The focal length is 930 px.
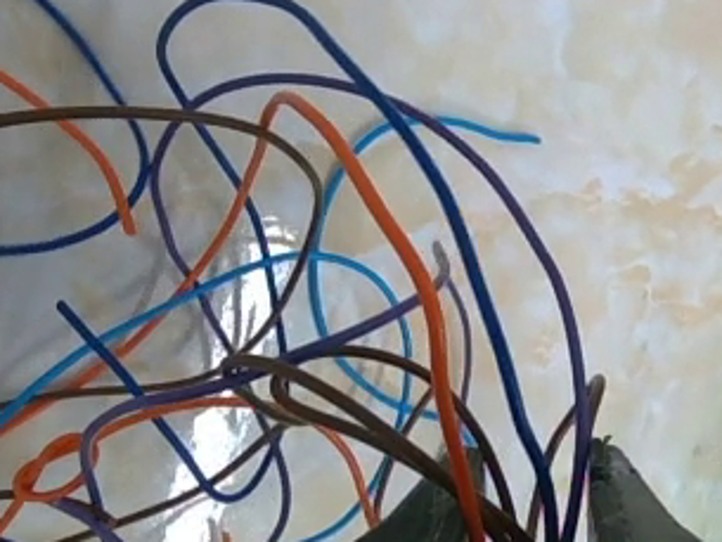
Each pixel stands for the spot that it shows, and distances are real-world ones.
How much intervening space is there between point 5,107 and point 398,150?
0.292 ft

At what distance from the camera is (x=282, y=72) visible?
22.1cm

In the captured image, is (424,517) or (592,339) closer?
(424,517)

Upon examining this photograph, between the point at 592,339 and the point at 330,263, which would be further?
the point at 592,339

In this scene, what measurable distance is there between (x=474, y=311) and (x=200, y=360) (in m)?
0.078

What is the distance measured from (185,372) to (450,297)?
0.074 m

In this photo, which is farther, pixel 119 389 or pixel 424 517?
pixel 119 389

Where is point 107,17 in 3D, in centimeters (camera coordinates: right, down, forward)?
(-5.0, -5.0, 20.2)

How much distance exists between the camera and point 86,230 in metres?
0.206

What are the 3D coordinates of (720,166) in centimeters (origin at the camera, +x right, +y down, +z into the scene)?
(12.1, -3.6, 30.2)

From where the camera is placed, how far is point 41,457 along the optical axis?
0.207 metres

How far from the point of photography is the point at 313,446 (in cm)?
24.1

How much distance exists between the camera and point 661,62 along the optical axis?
0.280 metres

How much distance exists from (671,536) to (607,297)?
0.195 metres

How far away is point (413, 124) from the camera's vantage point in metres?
0.240

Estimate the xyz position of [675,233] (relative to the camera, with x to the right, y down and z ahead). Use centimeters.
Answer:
(10.4, -1.3, 29.6)

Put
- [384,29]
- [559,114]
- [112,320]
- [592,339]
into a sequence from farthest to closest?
1. [592,339]
2. [559,114]
3. [384,29]
4. [112,320]

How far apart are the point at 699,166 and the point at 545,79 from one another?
0.073 metres

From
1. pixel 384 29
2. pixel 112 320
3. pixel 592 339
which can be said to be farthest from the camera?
pixel 592 339

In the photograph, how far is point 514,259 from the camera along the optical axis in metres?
0.264

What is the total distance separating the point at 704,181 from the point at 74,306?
0.655ft

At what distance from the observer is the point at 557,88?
26.1 centimetres

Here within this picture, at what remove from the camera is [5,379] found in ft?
0.666
